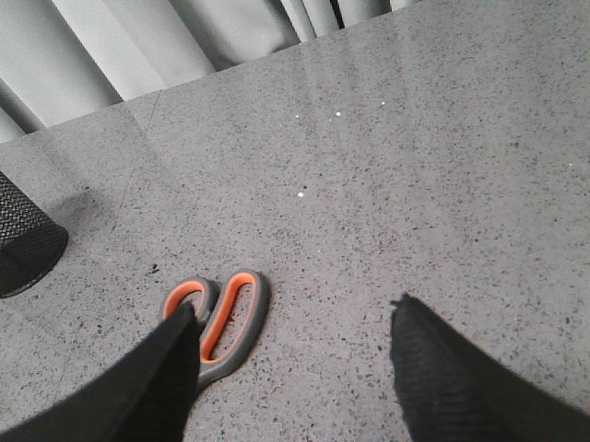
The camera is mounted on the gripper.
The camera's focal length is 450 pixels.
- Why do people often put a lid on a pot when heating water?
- A lid traps heat, so the water boils sooner and uses less energy.
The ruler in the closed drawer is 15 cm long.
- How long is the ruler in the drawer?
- 15 cm
- Estimate the camera's range to the spot at pixel <414, 381>. [mm]
- around 98 mm
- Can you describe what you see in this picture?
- A pair of scissors with grey and orange handles lies on a speckled grey surface between two dark blurry gripper fingers, with part of a black mesh object at the left and pale vertical panels or folds behind.
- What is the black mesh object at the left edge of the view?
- Part of a mesh container
- Please report the distance between the lens and the spot at pixel <121, 135>. [mm]
- around 524 mm
- Tell me if the bin @ <23, 245> is beyond 900 mm from the camera. Write 1 for yes and 0 for no.
- 0
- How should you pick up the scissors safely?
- Grip them by the handles and keep the blades closed and pointed away from people.
- Checking: how far is the spot at pixel <234, 388> from my camera right now in mm?
- around 259 mm
